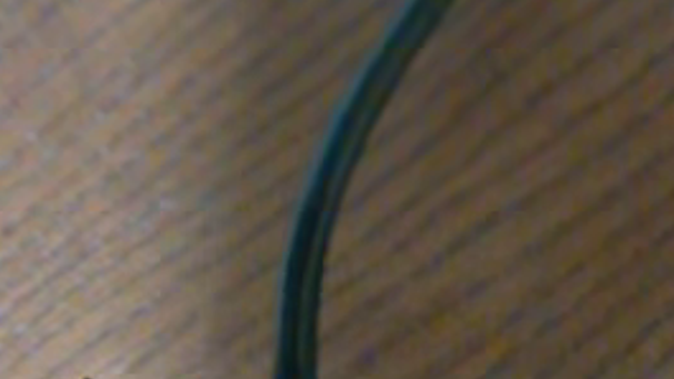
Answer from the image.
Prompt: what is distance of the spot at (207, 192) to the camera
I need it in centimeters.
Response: 12.9 centimeters

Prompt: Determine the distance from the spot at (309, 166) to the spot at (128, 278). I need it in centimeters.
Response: 3.4 centimeters

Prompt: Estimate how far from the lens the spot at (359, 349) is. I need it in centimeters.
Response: 12.2 centimeters

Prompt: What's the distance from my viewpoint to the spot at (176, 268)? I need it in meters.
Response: 0.131 meters

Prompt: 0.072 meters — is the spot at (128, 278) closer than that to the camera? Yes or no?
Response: no

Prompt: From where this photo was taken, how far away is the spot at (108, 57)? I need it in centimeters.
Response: 13.3 centimeters

